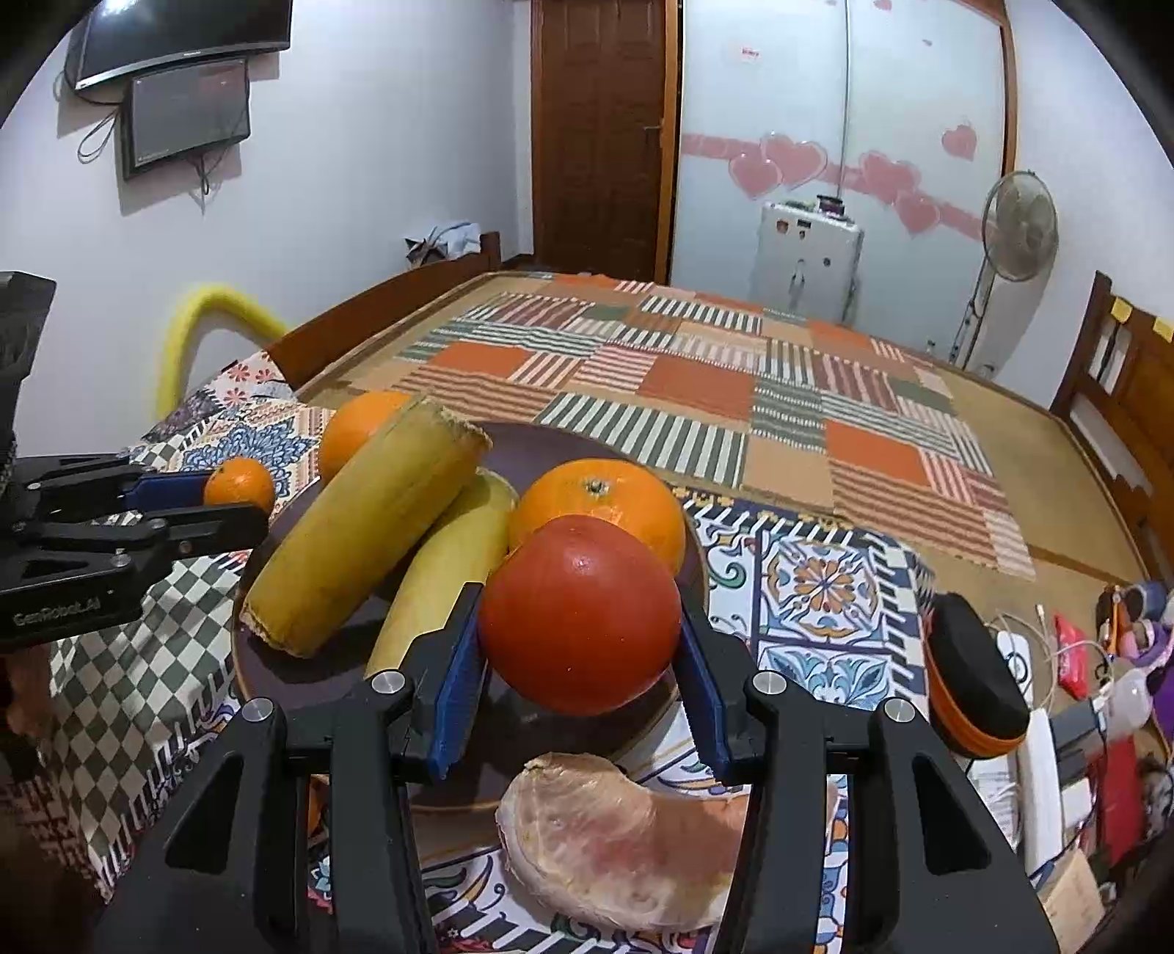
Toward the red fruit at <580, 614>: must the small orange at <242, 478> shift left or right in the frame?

right

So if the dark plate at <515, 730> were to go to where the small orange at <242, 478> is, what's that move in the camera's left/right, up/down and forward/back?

4.4 in left / 3.1 in up / 0.8 in forward

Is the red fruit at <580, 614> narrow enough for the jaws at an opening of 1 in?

no

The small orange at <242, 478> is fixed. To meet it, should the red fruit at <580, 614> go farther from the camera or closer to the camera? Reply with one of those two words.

farther

